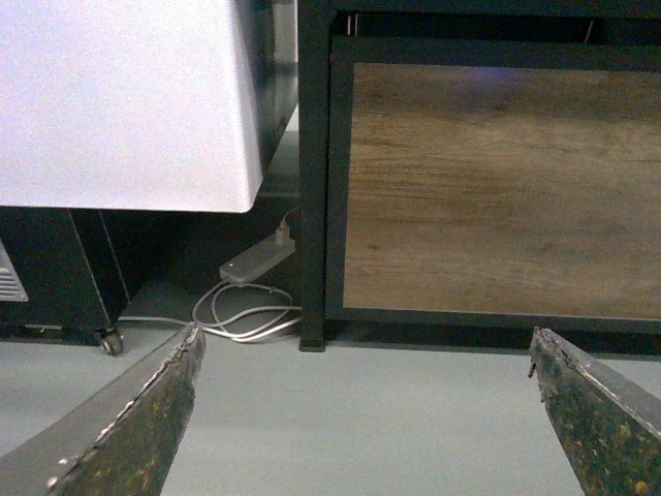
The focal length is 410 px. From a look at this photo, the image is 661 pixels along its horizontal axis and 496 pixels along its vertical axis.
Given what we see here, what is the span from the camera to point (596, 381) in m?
0.078

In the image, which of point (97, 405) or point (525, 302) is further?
point (525, 302)

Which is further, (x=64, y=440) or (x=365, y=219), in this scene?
(x=365, y=219)

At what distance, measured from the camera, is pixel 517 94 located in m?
0.534

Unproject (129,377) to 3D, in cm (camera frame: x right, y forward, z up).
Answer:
(-3.7, 7.6, -2.3)

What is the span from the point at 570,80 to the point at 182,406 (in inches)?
23.92

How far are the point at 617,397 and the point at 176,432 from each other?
8.7 centimetres

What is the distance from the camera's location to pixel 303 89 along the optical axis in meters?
0.539

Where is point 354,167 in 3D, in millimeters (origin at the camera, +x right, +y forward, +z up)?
(37, 601, 123)

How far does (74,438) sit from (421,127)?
566mm

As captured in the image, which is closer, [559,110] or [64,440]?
[64,440]

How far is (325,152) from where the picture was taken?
57.8 cm

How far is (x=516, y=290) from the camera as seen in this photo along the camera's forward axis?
705mm

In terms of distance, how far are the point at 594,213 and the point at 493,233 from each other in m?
0.149

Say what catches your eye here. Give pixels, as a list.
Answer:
- power strip [257,262]
- floor [363,412]

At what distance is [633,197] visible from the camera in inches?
23.86

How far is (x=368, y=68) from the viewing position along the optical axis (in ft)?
1.747

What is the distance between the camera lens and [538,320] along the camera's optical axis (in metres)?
0.738
